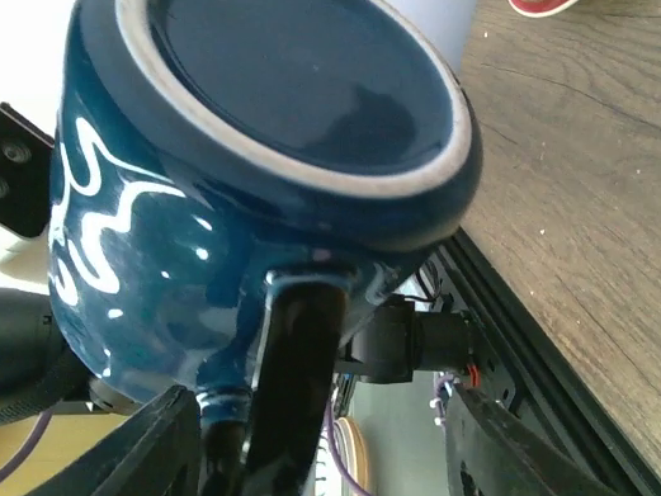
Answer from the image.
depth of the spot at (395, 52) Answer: ~106 mm
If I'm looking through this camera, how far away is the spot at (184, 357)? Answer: ~102 mm
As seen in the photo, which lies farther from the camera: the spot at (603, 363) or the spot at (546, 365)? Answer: the spot at (546, 365)
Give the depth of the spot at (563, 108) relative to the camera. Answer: ~420 mm
